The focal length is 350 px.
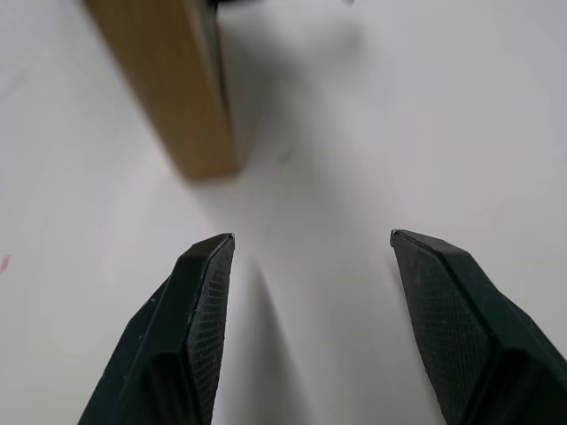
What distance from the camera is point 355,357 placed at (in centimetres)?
10.4

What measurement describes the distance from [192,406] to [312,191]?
92 mm

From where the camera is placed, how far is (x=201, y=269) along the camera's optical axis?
7.4 centimetres

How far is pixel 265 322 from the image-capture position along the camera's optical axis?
0.376ft

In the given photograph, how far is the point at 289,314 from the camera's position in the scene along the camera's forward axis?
0.378 ft

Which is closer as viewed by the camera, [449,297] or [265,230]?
[449,297]

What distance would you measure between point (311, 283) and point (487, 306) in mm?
63

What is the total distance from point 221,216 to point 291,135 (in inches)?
1.89

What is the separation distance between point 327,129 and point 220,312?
95mm

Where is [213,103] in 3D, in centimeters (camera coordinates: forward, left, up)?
(11.4, 2.1, 3.6)

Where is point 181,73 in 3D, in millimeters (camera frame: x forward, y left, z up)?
(100, 28, 40)

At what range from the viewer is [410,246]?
9.1 centimetres

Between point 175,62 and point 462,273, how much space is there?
0.291 feet

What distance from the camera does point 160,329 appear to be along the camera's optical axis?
6.2cm

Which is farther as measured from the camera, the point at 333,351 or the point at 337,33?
the point at 337,33

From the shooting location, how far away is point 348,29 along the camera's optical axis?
0.18 meters

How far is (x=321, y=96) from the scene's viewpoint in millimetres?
162

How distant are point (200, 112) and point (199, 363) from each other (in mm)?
80

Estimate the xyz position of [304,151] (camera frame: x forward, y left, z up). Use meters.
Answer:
(0.149, -0.011, 0.026)

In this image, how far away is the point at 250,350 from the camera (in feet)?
0.36

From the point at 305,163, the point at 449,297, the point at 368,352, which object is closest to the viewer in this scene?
the point at 449,297

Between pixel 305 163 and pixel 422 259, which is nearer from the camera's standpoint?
pixel 422 259

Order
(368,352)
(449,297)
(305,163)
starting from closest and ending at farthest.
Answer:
(449,297)
(368,352)
(305,163)
